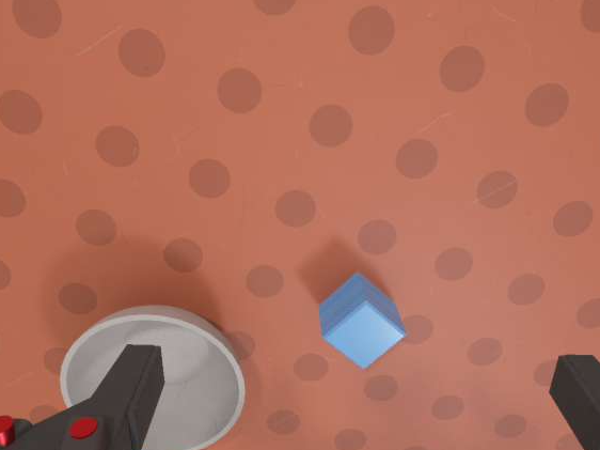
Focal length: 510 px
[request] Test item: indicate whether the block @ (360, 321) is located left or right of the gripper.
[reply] right
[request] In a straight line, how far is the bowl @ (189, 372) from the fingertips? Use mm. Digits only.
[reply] 194
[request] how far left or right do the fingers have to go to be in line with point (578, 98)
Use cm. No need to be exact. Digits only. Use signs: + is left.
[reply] -11
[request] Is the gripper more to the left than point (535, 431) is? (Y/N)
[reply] Y
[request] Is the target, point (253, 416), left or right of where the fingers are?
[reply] left
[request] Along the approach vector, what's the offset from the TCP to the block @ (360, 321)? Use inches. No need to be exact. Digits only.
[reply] 4
